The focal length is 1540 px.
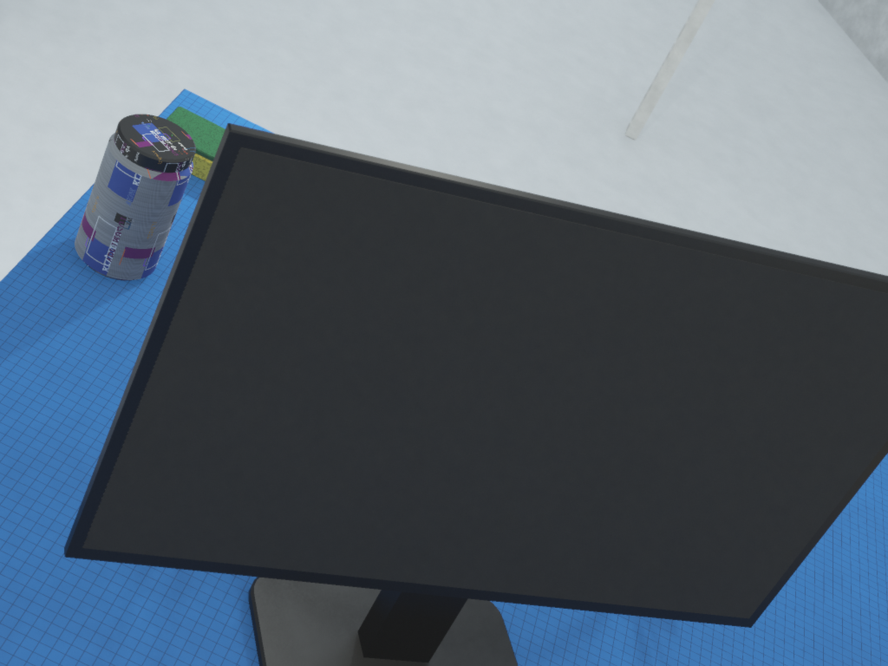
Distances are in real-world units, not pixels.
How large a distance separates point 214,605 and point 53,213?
1759 mm

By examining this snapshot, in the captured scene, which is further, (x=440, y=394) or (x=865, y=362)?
(x=865, y=362)

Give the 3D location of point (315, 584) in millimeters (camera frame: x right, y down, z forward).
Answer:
(-101, 198, 1207)

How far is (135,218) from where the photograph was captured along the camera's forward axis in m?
1.37

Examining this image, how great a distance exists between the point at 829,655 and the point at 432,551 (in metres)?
0.51

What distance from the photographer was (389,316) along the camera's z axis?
0.94 meters

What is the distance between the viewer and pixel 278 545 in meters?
1.05

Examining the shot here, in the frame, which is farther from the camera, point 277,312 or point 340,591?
point 340,591

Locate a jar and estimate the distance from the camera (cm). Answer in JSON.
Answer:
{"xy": [135, 197], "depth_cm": 135.8}

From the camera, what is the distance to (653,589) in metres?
1.18

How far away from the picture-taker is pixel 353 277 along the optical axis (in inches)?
35.74

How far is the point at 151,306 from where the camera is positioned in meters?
1.41

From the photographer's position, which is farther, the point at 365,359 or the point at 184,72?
the point at 184,72

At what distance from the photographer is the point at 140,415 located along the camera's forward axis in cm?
94.2

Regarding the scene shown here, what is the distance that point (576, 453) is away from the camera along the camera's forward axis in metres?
1.06

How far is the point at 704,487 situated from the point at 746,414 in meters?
0.07

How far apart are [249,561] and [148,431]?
0.482 feet

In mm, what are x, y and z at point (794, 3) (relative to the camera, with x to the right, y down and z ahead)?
(1260, -1186, 5527)
